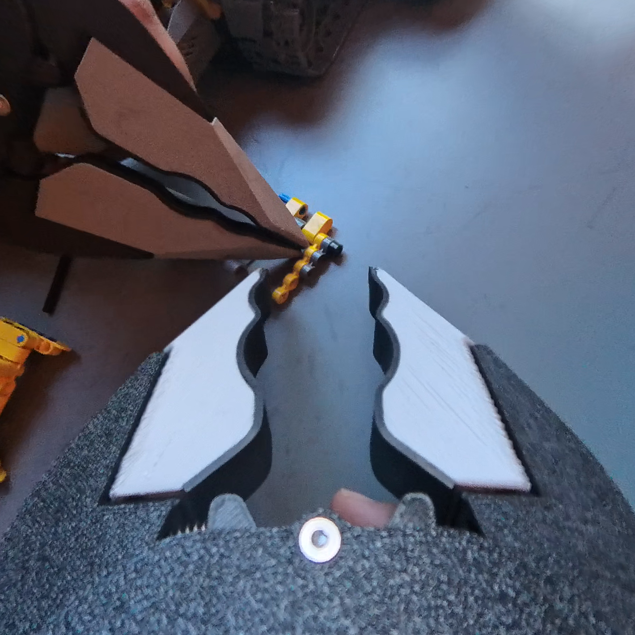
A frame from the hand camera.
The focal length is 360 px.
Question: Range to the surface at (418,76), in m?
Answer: ~0.185 m

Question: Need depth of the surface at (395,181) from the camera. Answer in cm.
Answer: ~17.2 cm

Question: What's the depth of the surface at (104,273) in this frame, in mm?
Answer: ~210 mm

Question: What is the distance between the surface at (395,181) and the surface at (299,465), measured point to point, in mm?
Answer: ~136 mm

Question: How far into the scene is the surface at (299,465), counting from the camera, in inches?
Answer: ~5.9 in

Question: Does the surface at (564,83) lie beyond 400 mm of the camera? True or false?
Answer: False

